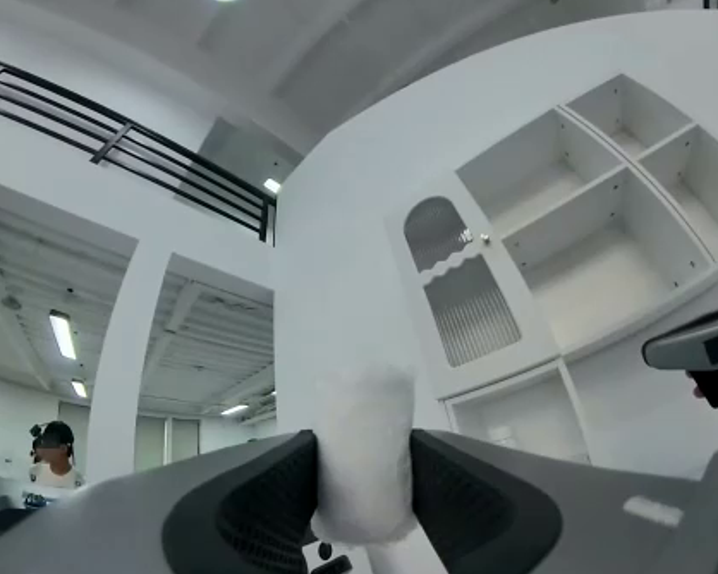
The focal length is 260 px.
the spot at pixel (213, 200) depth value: 87.0 inches
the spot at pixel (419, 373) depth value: 34.4 inches
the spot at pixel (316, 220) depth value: 68.8 inches
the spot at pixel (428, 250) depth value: 28.9 inches
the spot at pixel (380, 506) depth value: 2.9 inches
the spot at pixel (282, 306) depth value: 66.5 inches
